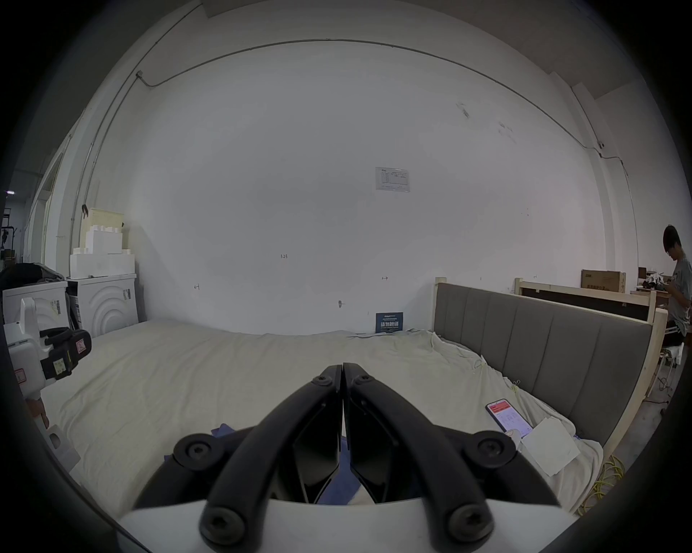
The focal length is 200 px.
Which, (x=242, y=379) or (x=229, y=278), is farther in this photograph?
(x=229, y=278)

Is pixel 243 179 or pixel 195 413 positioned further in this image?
pixel 243 179

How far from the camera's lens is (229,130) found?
1.088m

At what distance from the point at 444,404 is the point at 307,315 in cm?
90.4

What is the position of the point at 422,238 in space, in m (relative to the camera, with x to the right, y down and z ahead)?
(0.481, -0.245, 1.225)

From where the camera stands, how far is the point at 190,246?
1.130 m

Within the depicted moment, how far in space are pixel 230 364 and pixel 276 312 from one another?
51.4 cm

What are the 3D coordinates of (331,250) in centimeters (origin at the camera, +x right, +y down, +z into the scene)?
(-8.9, -15.5, 119.4)

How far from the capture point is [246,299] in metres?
1.174

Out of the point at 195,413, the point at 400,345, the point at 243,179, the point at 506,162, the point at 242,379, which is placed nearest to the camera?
the point at 195,413

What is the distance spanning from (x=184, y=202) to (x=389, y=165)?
1.455 m

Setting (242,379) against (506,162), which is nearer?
(242,379)

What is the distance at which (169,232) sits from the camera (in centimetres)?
111.0

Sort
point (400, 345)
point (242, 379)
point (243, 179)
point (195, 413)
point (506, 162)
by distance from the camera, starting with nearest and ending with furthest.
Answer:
point (195, 413) < point (242, 379) < point (400, 345) < point (243, 179) < point (506, 162)

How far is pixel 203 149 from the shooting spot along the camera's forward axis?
108.4cm

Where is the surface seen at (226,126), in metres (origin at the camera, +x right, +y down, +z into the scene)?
(-0.894, -1.127, 1.083)

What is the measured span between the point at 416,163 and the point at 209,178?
1.428 meters

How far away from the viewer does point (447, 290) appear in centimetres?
102.6

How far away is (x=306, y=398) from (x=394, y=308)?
3.986 ft

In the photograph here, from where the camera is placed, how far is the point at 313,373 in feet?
2.281

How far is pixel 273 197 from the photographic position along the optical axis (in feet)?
3.779

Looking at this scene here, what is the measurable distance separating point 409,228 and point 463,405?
3.356 ft

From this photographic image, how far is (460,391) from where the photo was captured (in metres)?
0.508
